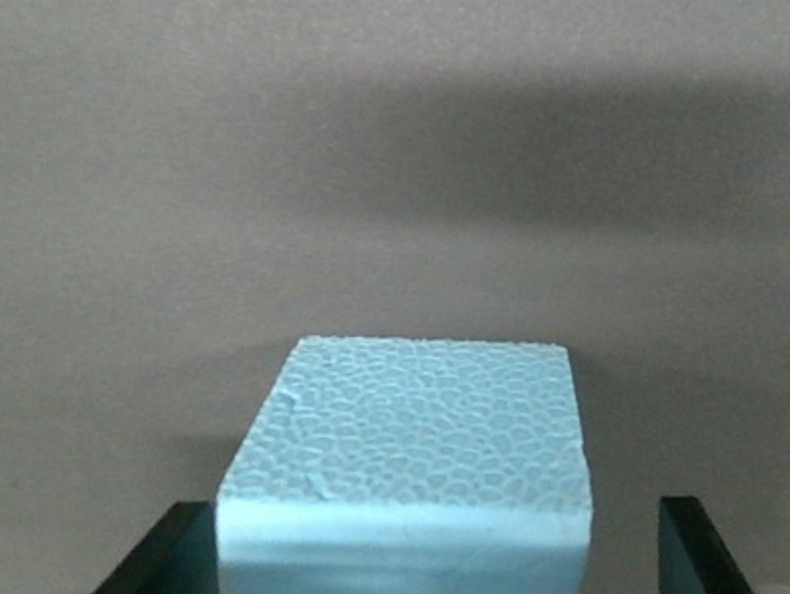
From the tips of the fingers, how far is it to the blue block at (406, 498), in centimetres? 5.9 cm
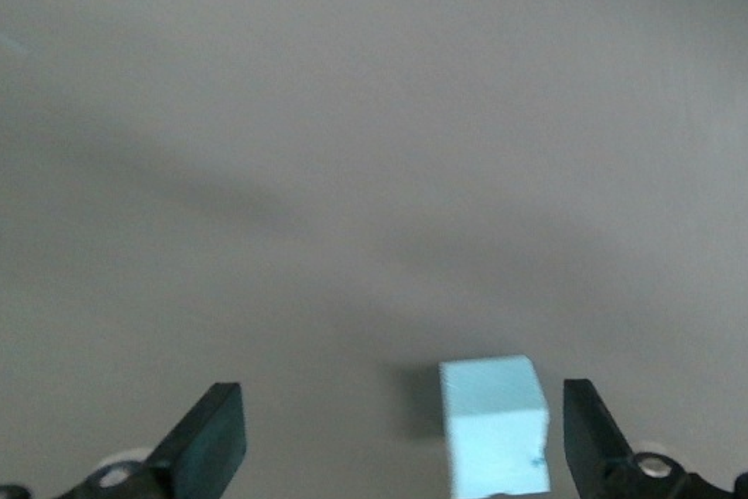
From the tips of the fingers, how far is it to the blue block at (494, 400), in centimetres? 17.4 cm
